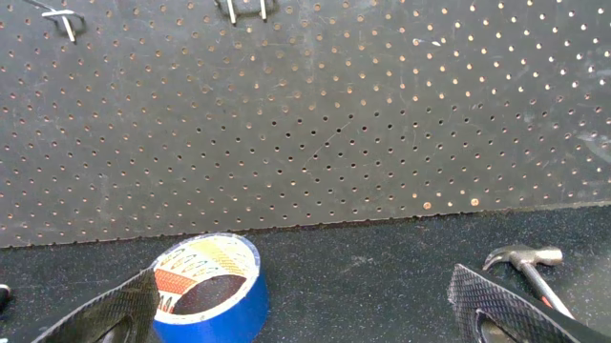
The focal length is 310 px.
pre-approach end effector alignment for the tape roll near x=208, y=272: Left: 3.6 inches and down: 5.8 inches.
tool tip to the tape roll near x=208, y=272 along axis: 5.5 inches.
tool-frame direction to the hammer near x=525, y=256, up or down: Down.
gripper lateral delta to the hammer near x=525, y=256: Right: 7.4 inches.
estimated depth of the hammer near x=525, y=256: 10.5 inches.
